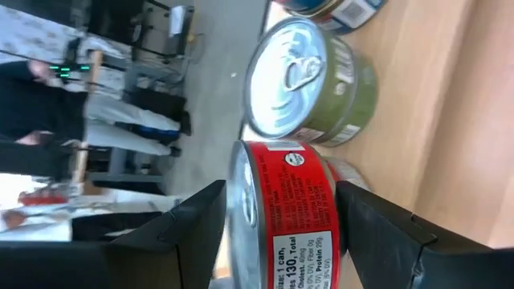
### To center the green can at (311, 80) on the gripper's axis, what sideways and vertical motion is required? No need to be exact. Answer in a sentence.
The gripper is lined up with the green can at (311, 80) once it moves 2 centimetres to the right and 4 centimetres up.

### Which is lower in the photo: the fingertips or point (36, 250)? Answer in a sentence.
Point (36, 250) is lower in the photo.

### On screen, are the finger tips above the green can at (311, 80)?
No.

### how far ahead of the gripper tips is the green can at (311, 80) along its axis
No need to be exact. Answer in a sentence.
Depth-wise, along the approach, the green can at (311, 80) lies in front of the fingers by 7 centimetres.

